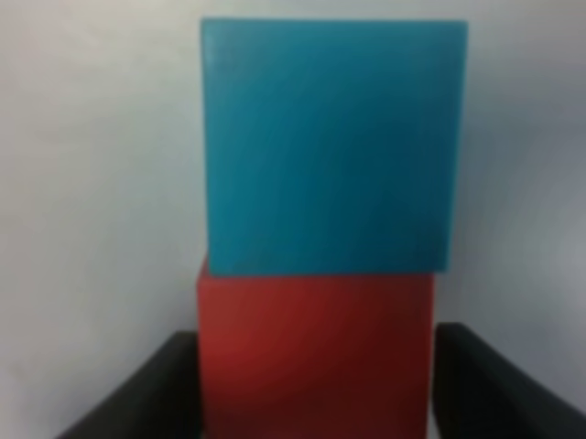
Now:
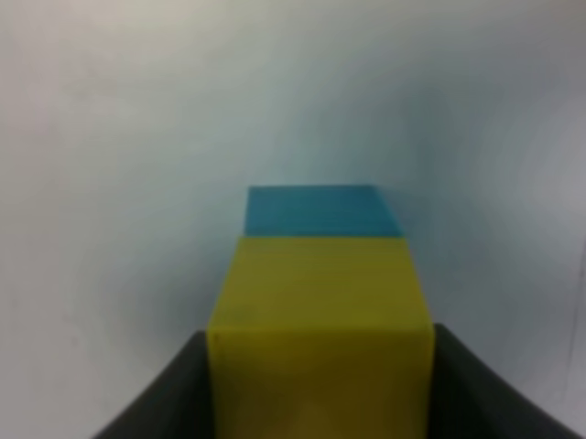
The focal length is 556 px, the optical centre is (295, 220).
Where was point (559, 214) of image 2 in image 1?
out of view
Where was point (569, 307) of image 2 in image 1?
out of view
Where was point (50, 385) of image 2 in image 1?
out of view
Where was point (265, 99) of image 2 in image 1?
out of view
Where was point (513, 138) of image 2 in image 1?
out of view
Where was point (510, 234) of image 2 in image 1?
out of view
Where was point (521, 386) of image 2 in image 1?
on the gripper
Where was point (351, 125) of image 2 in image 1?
out of view
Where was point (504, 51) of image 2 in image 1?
out of view
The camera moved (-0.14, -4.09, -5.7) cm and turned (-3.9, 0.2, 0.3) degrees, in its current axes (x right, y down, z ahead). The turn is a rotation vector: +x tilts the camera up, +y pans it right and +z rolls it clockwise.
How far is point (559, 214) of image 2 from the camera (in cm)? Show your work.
In image 1: out of view, so can't triangulate
Estimated depth ~ 18.3 cm
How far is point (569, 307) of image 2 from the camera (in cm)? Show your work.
In image 1: out of view, so can't triangulate
Estimated depth ~ 19.0 cm
